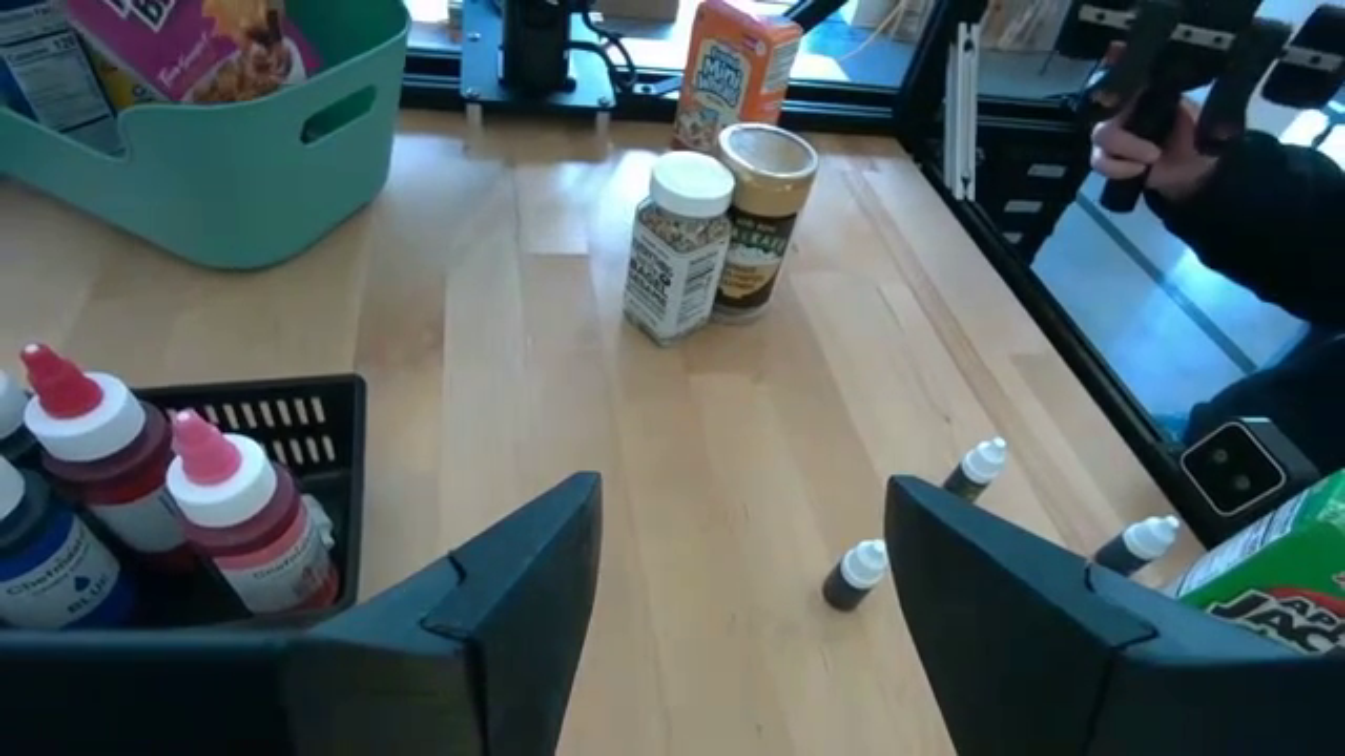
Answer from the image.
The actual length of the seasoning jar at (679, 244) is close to 113 millimetres.
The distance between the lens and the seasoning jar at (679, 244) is 368 millimetres.
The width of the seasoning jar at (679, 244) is 51 millimetres.
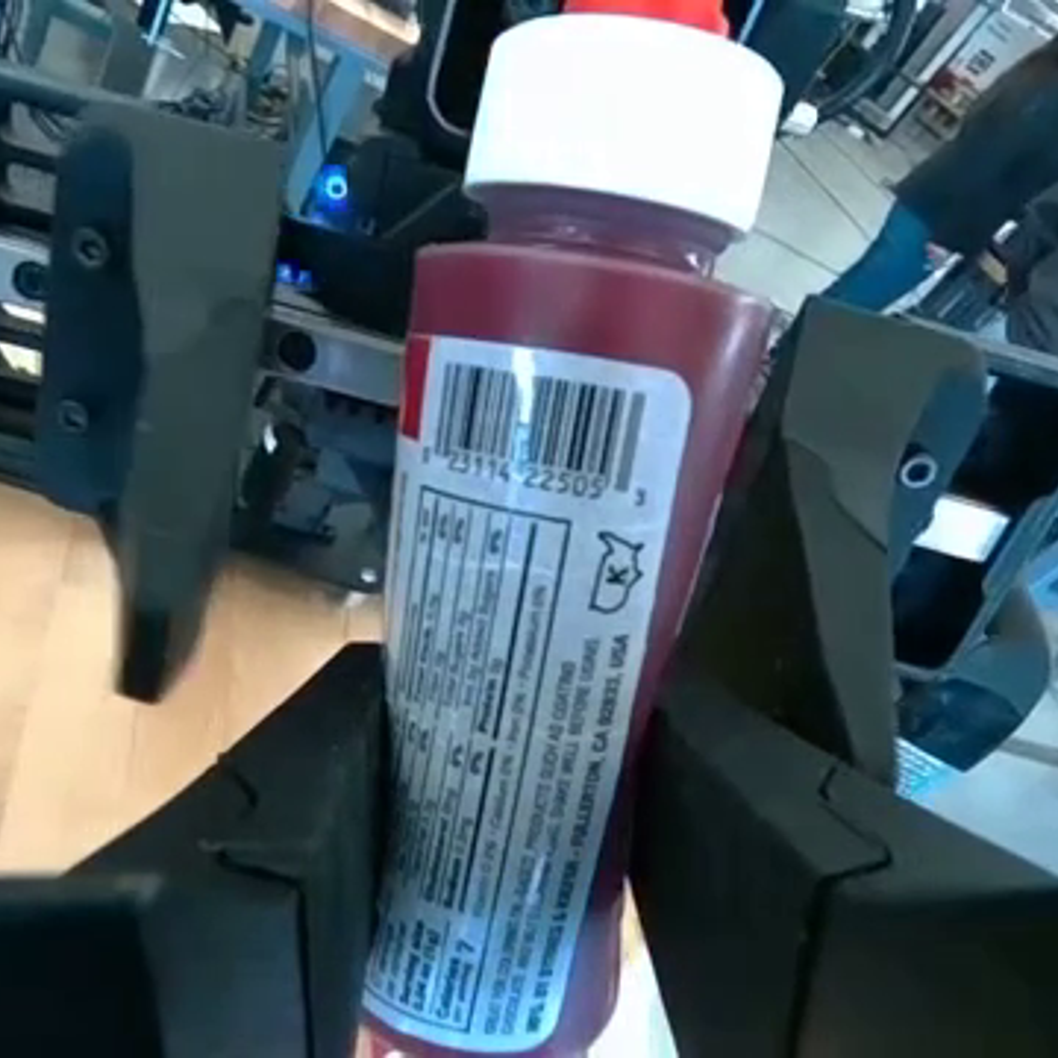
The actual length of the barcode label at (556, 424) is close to 17 millimetres.
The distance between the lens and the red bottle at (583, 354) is 78 millimetres.
